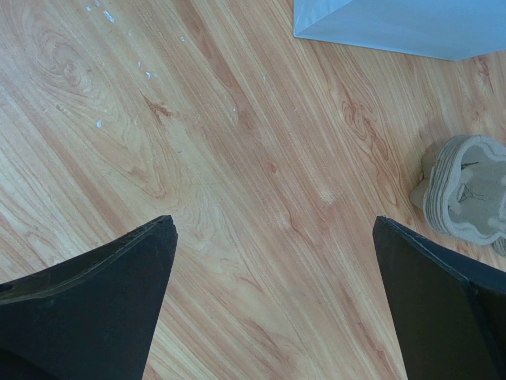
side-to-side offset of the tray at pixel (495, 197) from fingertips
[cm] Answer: Right by 23.7 centimeters
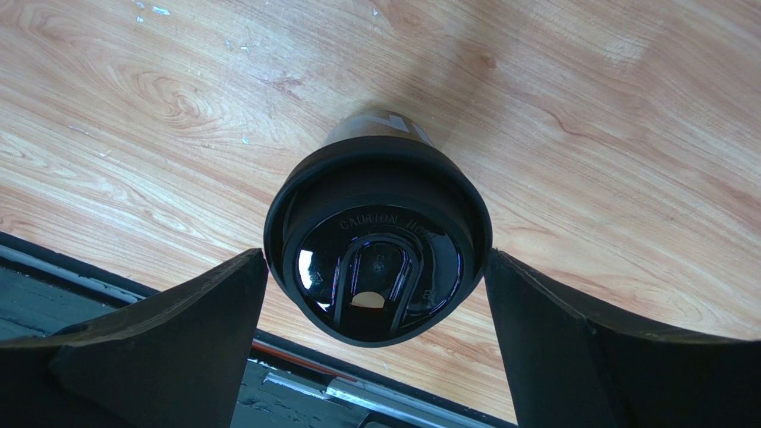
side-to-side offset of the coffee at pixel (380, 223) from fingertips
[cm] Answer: Right by 0.2 centimeters
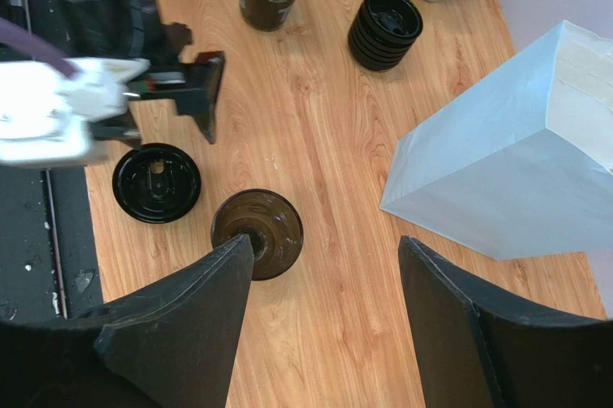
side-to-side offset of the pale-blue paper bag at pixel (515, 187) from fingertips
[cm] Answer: Right by 17.5 centimeters
